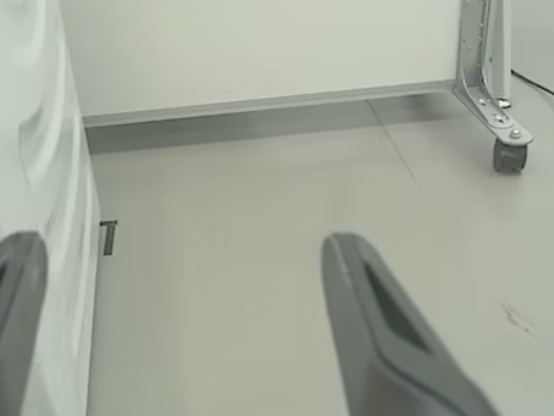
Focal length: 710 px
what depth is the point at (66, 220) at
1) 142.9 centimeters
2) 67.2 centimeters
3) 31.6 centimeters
2
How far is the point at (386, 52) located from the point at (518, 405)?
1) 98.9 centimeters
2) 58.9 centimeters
2
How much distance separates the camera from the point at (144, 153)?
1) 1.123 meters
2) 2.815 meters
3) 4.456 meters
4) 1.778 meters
1
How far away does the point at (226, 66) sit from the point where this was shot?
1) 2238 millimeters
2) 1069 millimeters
2
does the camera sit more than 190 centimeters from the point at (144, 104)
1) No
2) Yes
1
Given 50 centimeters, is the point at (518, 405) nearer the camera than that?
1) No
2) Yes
1
